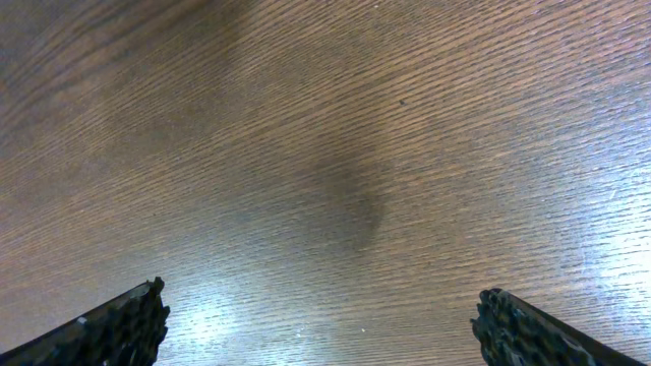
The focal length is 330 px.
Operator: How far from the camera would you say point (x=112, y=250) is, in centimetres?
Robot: 22.0 cm
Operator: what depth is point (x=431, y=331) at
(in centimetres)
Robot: 15.7 cm
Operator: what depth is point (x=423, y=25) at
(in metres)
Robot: 0.134 m
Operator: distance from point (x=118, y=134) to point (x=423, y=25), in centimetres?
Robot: 18.1 cm
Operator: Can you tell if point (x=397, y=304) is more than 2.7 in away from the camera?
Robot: Yes
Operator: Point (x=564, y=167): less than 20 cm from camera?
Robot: Yes
